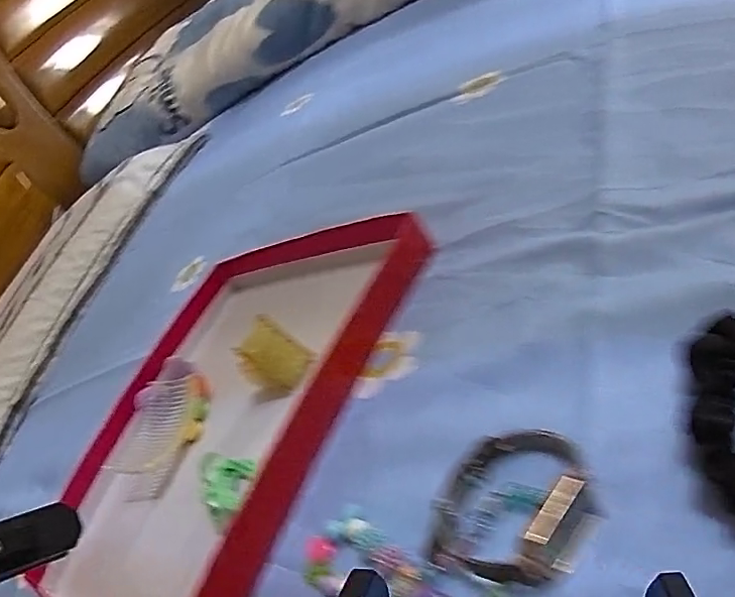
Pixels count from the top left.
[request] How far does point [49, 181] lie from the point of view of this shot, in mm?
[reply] Roughly 1190 millimeters from the viewpoint.
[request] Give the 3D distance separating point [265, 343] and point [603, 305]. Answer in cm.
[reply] Looks like 18.4 centimeters.
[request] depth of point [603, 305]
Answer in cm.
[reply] 25.7 centimeters, roughly.
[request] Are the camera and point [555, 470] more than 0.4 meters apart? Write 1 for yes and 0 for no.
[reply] 0
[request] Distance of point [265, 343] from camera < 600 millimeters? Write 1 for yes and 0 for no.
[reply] 1
